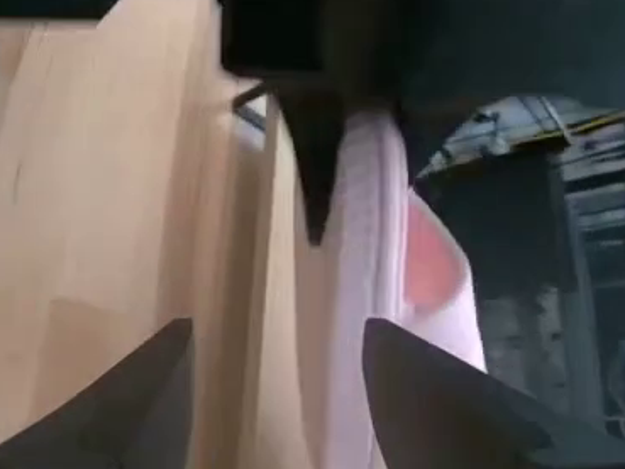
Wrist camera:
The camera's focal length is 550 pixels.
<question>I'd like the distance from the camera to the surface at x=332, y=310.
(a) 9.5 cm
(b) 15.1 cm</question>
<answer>b</answer>
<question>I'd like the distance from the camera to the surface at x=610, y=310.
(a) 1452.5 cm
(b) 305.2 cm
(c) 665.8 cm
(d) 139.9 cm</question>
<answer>b</answer>
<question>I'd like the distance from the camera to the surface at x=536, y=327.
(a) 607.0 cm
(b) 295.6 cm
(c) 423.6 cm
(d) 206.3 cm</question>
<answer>b</answer>
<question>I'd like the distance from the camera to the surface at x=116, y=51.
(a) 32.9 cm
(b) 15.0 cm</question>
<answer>a</answer>
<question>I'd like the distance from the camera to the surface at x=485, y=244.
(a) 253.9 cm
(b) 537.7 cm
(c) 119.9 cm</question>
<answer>a</answer>
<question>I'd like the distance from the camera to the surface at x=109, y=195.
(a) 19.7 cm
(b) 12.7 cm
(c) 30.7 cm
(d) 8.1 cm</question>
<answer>c</answer>
